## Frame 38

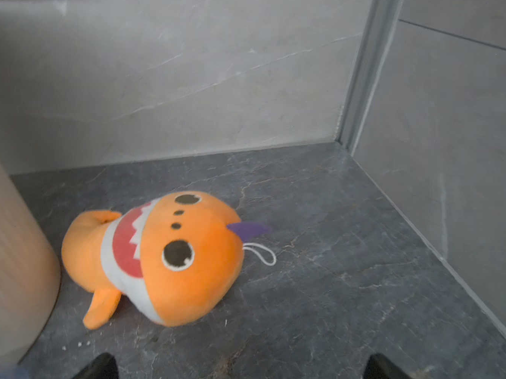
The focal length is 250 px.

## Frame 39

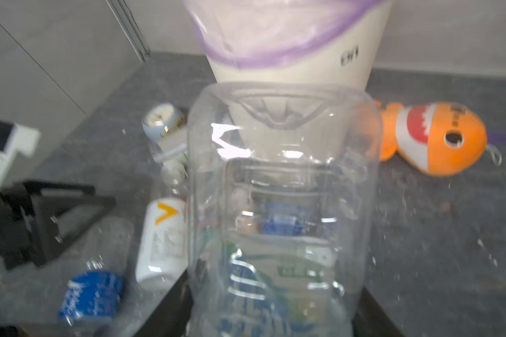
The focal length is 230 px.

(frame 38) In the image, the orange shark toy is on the left.
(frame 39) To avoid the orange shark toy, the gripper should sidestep left.
